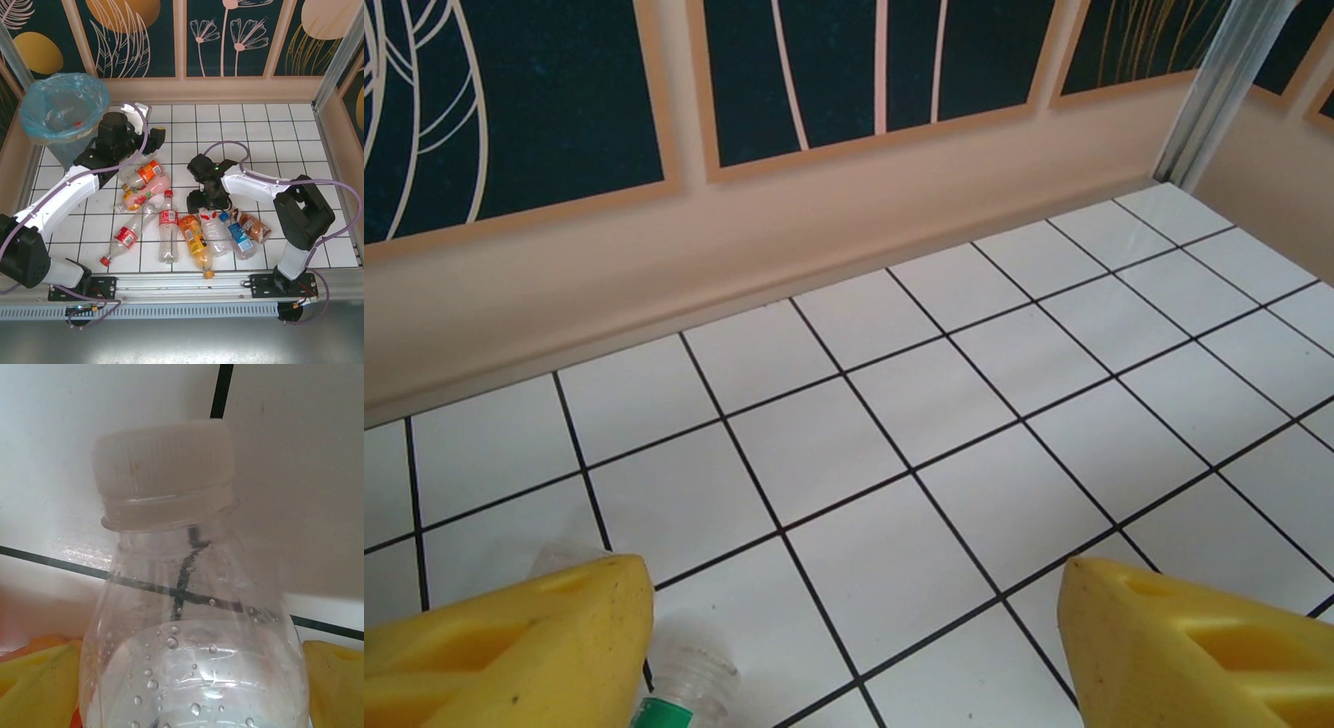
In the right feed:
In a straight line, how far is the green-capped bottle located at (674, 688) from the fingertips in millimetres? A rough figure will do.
235mm
